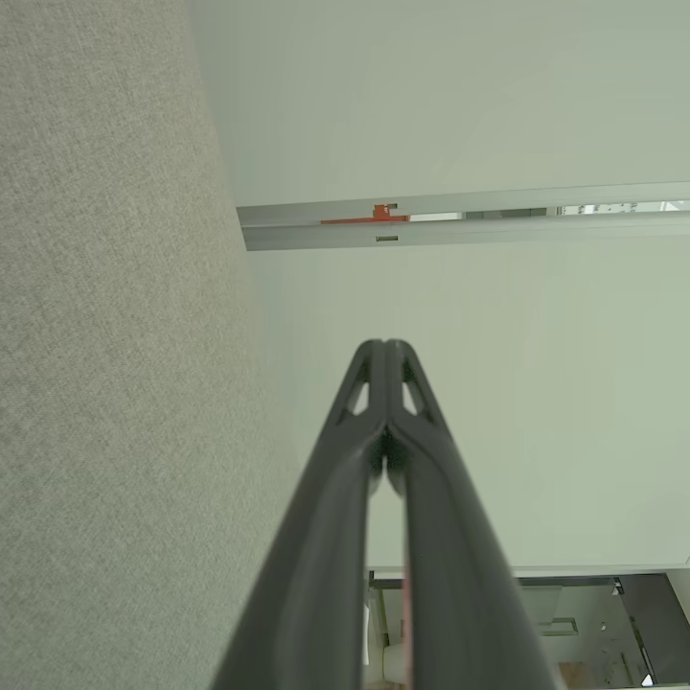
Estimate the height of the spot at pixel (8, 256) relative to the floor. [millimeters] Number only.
0

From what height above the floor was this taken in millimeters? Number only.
155

